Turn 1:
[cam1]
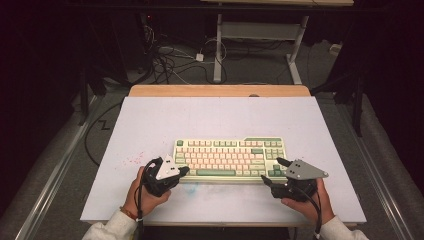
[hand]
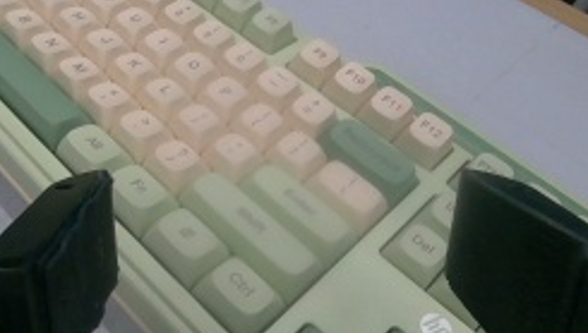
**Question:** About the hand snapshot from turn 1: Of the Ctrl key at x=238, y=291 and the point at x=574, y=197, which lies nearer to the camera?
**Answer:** The Ctrl key at x=238, y=291

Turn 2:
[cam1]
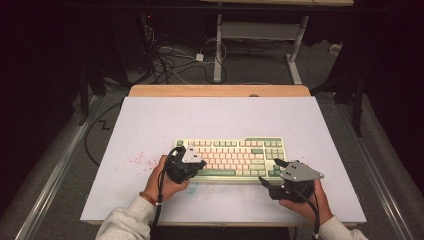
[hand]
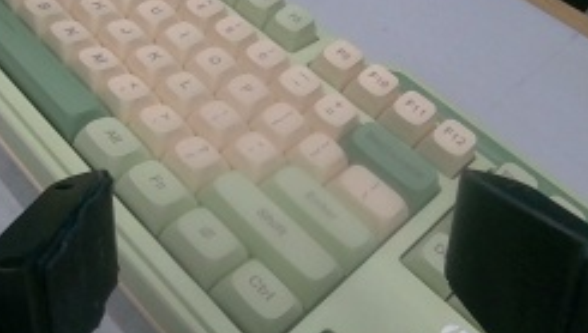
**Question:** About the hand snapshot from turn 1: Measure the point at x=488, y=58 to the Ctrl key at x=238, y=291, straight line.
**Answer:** 25.8 cm

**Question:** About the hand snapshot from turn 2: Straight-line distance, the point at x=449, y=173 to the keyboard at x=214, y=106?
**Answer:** 9.2 cm

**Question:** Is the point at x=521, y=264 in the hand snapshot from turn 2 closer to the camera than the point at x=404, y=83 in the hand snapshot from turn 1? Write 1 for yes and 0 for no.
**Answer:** 1

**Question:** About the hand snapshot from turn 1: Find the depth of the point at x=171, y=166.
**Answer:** 17.2 cm

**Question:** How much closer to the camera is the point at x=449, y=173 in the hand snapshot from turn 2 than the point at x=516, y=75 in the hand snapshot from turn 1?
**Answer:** 13.4 cm

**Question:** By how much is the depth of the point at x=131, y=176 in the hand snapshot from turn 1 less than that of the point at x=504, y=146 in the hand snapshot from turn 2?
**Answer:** 5.7 cm

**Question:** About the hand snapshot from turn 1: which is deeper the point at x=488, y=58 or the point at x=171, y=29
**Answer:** The point at x=488, y=58

